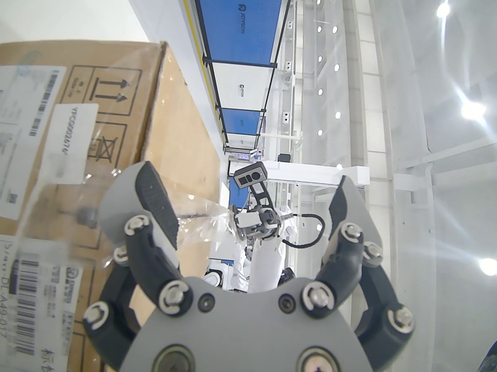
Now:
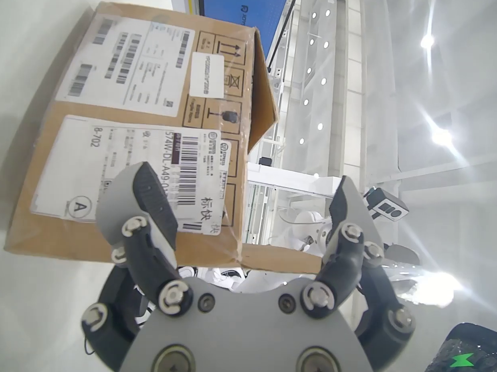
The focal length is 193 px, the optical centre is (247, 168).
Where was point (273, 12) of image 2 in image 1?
[272, 5]
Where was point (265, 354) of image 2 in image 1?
on the gripper
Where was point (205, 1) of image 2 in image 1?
[201, 5]
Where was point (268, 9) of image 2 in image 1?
[266, 3]
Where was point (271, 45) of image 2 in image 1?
[274, 39]
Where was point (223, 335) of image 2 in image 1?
on the gripper
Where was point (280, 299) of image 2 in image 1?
on the gripper
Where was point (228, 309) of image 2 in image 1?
on the gripper
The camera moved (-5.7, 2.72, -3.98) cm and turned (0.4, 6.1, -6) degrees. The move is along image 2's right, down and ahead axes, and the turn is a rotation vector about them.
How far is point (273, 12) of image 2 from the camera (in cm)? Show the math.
In image 1: (272, 5)
Lens distortion: too large to triangulate
Depth ≈ 213.5 cm
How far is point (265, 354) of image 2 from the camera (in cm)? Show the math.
In image 1: it moves with the camera, so can't triangulate
Depth ≈ 4.9 cm
